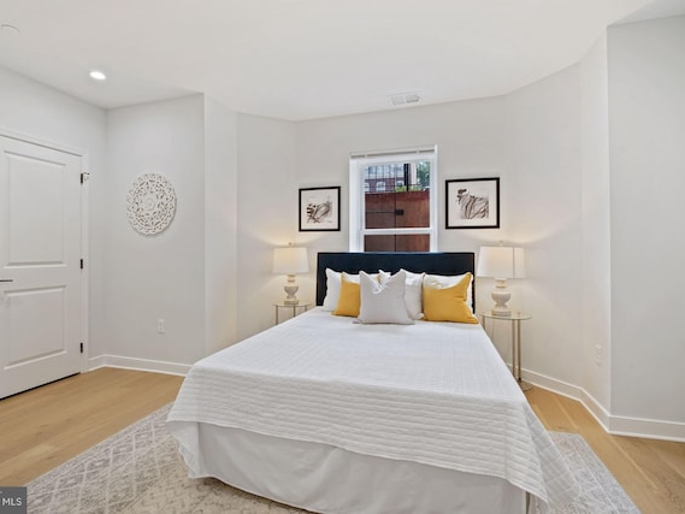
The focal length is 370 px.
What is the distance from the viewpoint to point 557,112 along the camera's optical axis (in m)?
3.15

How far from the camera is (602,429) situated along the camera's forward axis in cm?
253

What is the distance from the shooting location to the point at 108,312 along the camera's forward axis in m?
3.76

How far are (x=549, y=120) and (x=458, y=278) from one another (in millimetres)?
1575

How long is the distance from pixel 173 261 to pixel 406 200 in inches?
97.3

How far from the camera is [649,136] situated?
2439 millimetres

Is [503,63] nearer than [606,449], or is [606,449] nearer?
[606,449]

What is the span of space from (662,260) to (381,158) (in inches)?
98.2

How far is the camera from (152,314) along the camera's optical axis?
3622 millimetres

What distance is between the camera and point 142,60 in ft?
9.28

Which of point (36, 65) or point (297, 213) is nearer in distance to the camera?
point (36, 65)

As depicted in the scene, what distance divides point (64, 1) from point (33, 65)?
111 cm

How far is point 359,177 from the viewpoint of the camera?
406cm

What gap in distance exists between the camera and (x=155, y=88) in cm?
331

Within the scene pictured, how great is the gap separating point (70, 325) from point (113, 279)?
0.58m

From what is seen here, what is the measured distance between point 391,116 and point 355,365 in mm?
2881

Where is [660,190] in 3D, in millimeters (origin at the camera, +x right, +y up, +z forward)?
(2034, 425, 2424)

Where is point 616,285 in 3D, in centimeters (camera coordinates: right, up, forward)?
(182, -19, 250)

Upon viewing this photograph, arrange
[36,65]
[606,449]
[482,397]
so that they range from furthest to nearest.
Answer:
[36,65] → [606,449] → [482,397]

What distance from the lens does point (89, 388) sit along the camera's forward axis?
3.15m

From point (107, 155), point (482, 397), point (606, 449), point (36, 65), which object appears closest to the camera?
point (482, 397)

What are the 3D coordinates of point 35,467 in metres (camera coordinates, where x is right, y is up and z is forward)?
(-1.70, -1.17, 1.96)

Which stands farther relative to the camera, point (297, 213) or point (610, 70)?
point (297, 213)
